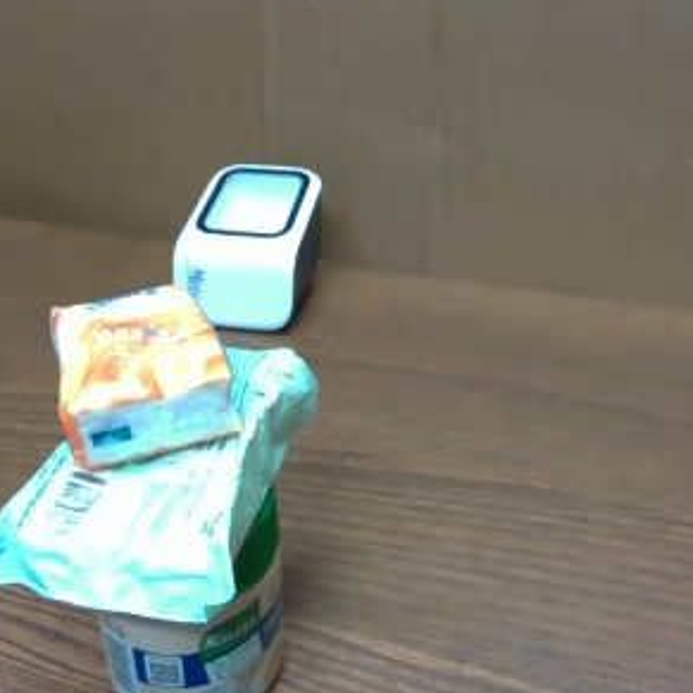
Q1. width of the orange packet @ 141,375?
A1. 2.1 inches

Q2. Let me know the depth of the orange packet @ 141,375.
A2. 9.6 inches

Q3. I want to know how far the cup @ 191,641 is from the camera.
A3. 9.9 inches

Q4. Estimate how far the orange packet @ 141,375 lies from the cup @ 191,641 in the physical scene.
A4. 3.5 inches

